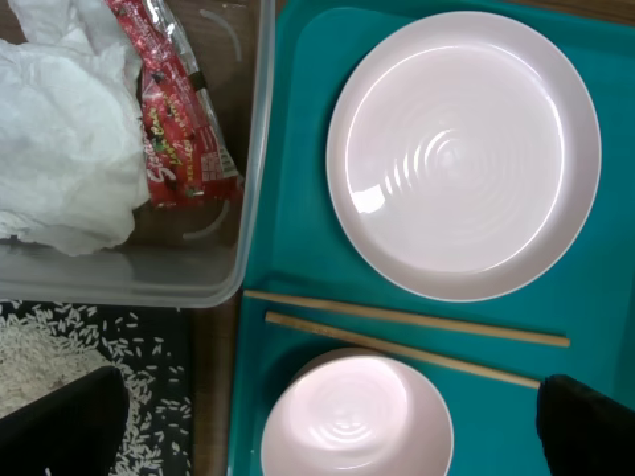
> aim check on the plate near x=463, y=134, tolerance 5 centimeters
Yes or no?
no
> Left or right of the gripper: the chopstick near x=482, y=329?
Right!
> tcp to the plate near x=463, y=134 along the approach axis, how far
Approx. 23 centimeters.
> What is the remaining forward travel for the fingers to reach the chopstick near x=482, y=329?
Approximately 18 centimeters.
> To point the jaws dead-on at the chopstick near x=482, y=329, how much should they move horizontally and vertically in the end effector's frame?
Right by 11 centimeters / down by 13 centimeters.
